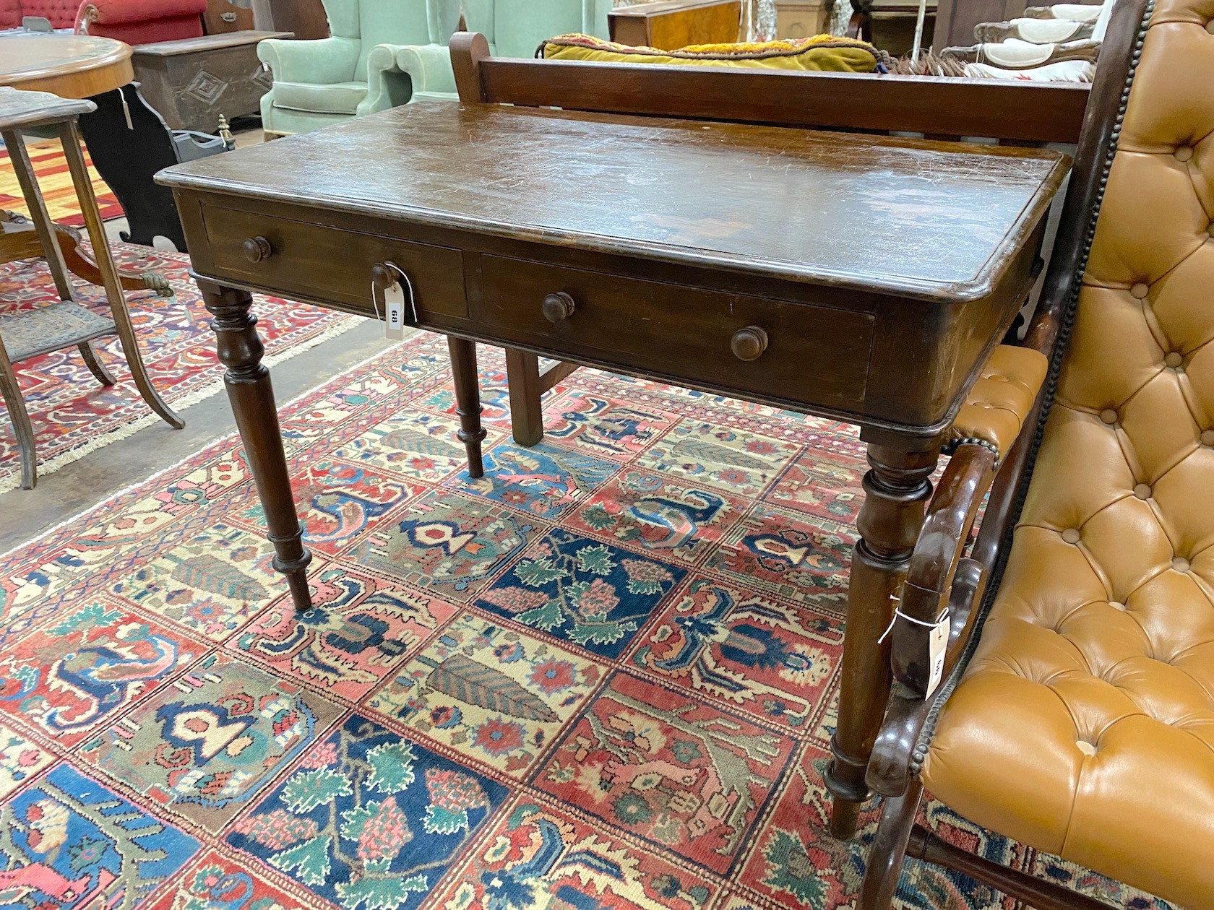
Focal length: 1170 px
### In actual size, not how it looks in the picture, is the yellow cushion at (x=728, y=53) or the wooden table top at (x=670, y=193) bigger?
the wooden table top

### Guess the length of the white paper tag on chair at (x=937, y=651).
~0.077 meters

